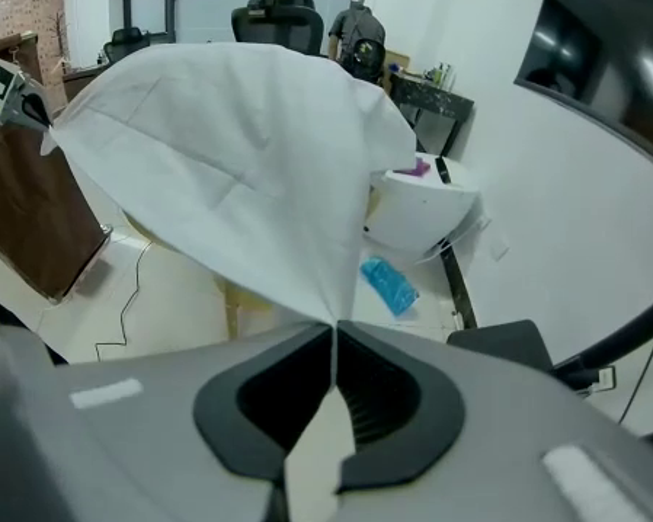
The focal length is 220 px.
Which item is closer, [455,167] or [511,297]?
[511,297]

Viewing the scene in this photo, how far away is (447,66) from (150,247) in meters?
2.322

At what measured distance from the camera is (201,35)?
5.530ft

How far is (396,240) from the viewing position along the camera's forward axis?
3.945 ft

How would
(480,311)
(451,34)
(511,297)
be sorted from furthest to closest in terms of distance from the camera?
1. (451,34)
2. (480,311)
3. (511,297)

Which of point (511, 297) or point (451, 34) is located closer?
point (511, 297)

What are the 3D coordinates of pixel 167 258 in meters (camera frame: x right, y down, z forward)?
(-0.802, 0.015, 1.000)

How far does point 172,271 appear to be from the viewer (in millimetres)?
968

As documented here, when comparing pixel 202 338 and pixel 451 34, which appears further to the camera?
pixel 451 34

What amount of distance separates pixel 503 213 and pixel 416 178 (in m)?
0.432

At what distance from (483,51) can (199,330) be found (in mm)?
2126

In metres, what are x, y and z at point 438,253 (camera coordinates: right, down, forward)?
(0.667, -0.025, 1.229)

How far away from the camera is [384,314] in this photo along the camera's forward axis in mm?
1027

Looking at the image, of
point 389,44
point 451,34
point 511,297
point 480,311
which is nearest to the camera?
point 511,297

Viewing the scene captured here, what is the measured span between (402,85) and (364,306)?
1207mm

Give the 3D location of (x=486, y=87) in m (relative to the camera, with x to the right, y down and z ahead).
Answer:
(0.913, -0.932, 0.808)

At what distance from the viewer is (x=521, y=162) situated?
0.667 metres

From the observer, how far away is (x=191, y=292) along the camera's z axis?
0.932 m

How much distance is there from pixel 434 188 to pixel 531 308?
0.627 meters

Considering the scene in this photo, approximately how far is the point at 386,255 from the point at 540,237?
2.525ft

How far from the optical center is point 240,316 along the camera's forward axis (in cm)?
91.3

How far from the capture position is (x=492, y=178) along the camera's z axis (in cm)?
85.2

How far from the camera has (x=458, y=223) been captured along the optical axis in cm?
103.5
